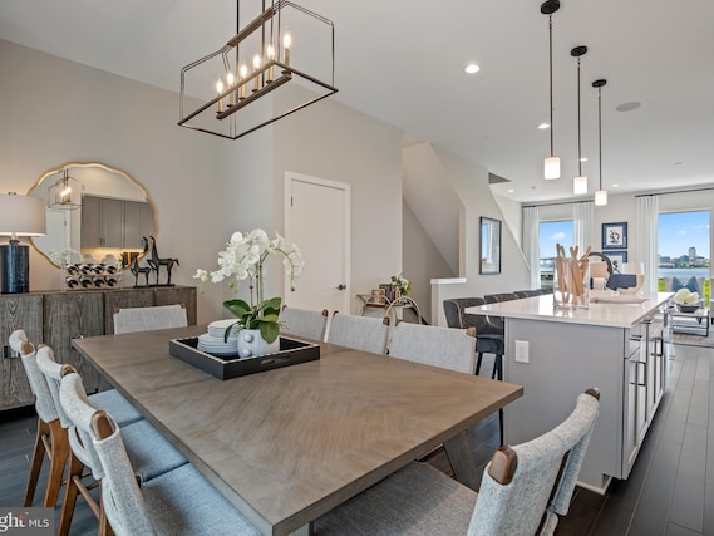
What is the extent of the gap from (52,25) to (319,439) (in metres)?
3.61

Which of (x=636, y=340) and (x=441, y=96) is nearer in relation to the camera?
(x=636, y=340)

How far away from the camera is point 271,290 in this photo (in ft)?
12.5

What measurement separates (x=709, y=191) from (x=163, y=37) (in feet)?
34.8

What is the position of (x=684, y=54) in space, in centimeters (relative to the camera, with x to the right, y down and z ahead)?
(275, -179, 326)

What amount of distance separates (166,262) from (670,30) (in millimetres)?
4611

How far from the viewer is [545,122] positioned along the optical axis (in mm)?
4926

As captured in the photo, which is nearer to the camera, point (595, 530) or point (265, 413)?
point (265, 413)

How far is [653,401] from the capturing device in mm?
2888

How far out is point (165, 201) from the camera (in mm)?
3999

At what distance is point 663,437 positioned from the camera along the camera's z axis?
2.74 meters

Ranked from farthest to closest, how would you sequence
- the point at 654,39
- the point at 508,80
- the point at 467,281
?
the point at 467,281, the point at 508,80, the point at 654,39

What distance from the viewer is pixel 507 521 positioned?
66cm

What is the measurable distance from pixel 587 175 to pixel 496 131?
3.46 meters

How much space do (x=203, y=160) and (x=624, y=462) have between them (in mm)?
4315

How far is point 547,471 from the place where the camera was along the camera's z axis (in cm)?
70

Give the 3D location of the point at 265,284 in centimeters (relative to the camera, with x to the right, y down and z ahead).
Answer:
(-87, 16, 385)

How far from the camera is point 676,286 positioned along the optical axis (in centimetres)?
852

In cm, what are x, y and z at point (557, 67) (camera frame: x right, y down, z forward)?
(179, -179, 351)

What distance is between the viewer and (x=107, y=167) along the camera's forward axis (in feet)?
11.9

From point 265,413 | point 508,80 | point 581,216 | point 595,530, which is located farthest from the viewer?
point 581,216

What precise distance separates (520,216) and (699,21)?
28.2 feet

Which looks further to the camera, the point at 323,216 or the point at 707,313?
the point at 707,313
